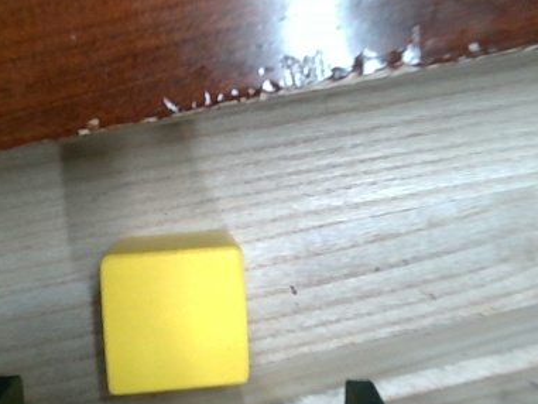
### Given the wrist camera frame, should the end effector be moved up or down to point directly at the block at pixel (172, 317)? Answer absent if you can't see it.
up

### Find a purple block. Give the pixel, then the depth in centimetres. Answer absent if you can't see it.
absent

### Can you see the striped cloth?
nope

